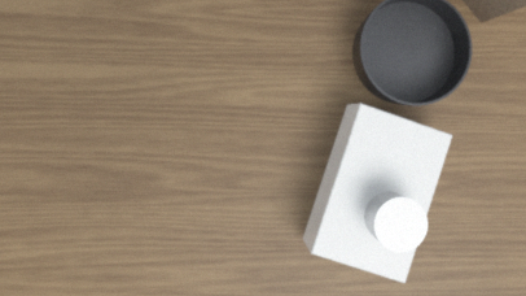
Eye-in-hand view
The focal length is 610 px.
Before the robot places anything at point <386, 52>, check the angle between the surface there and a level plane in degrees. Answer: About 0°.
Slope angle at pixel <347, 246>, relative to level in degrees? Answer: About 0°.
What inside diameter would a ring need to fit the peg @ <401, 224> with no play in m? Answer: About 0.021 m.
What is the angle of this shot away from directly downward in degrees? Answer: About 4°.
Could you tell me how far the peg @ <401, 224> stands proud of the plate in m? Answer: About 0.019 m.
